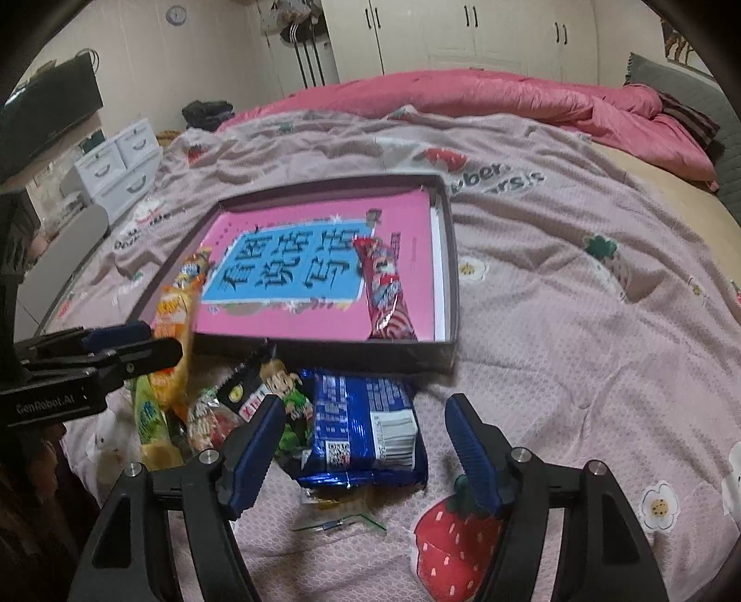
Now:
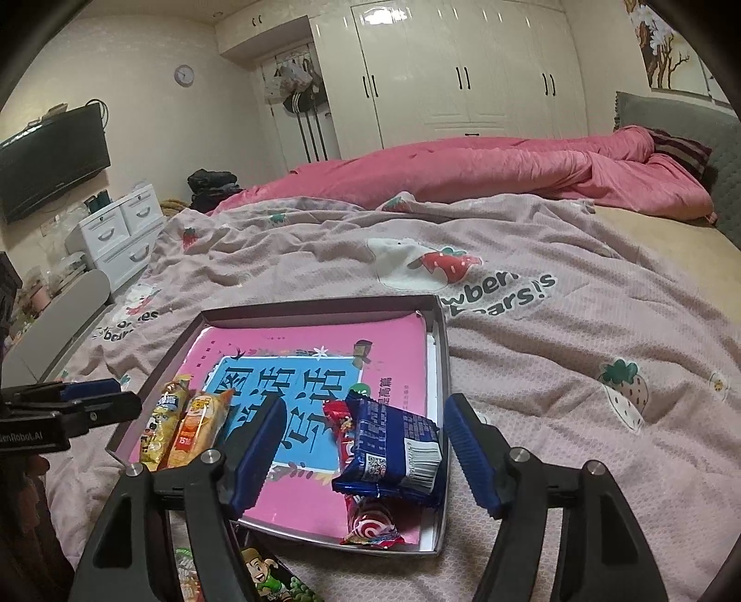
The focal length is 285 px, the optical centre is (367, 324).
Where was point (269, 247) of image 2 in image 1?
[279, 151]
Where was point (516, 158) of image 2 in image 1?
[517, 89]
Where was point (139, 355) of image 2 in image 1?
[153, 249]
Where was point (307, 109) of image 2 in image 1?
[305, 39]
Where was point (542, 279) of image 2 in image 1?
[533, 175]
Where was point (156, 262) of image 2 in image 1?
[161, 180]
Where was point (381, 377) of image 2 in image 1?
[392, 231]
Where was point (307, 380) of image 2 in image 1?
[324, 238]
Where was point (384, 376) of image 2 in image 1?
[394, 231]
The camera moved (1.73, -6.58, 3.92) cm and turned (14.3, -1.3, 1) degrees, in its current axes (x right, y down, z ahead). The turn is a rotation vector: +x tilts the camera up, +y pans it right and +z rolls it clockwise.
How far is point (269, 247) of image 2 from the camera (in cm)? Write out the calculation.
In image 1: (279, 151)
Lens distortion: too large to triangulate
Depth by eye ≈ 49.0 cm
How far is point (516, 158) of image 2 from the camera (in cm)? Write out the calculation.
In image 1: (517, 89)
Lens distortion: too large to triangulate
Depth by eye ≈ 57.4 cm
